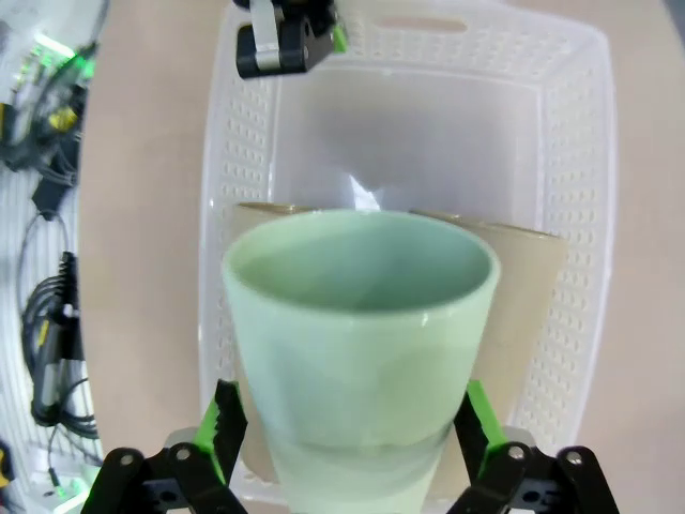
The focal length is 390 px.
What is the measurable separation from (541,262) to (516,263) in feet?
0.042

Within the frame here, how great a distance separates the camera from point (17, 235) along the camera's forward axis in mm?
463

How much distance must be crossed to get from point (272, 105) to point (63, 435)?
0.576 m

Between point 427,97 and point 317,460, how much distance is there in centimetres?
24.5

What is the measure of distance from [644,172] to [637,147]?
0.071 ft

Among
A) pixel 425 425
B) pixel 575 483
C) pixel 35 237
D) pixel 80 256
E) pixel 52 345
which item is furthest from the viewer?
pixel 35 237

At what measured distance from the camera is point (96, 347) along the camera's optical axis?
0.288 m

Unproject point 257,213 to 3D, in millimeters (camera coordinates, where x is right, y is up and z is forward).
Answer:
(-40, 26, 175)

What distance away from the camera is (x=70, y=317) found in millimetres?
430

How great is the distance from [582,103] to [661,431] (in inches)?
11.06

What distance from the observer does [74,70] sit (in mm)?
421

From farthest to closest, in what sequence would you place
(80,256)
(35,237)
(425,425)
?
(35,237), (80,256), (425,425)

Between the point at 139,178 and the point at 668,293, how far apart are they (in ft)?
1.453

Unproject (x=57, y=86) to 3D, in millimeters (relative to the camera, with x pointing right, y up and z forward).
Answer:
(-431, 276, 418)

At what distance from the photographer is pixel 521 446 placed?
0.301 ft

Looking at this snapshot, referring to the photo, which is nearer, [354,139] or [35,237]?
[354,139]

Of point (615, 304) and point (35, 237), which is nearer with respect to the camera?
point (615, 304)

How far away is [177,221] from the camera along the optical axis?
27.8 centimetres

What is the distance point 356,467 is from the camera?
0.097m

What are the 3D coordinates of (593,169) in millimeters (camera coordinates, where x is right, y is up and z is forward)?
(139, 56, 181)

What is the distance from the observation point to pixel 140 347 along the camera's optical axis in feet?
0.928

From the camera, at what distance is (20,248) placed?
1.517 ft

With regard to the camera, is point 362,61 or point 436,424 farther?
point 362,61
